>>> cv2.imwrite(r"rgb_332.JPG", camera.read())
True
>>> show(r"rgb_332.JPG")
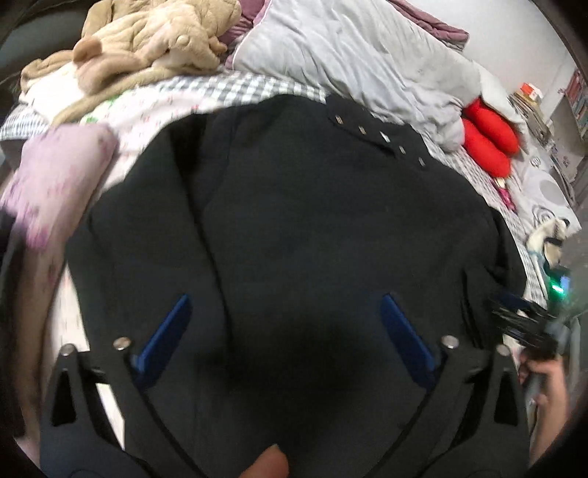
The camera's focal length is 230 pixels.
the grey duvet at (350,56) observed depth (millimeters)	412
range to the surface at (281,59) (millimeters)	409
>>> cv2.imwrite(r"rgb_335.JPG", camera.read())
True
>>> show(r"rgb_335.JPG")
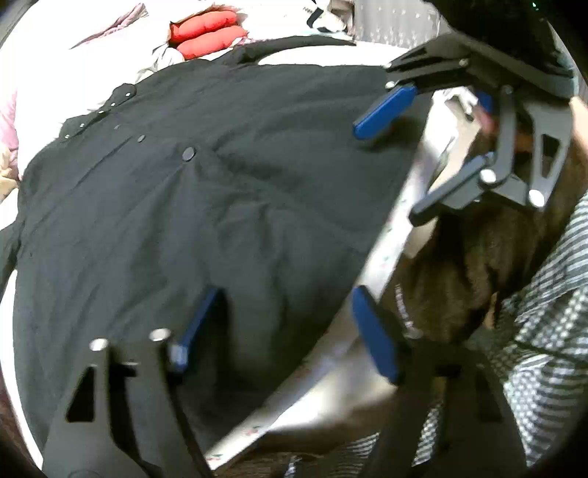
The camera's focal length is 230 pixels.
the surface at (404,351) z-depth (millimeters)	65
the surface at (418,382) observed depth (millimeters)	48
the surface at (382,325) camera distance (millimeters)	81
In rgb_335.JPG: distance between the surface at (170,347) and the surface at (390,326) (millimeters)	87
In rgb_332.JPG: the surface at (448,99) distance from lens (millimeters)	498
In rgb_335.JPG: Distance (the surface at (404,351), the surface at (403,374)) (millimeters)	11
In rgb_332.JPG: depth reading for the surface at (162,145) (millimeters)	215
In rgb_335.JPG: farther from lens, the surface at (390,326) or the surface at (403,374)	surface at (390,326)
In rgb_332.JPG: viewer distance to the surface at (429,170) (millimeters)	337
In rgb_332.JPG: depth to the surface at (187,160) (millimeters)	246
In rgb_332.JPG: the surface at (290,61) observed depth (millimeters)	412
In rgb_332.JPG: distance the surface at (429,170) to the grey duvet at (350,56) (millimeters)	347
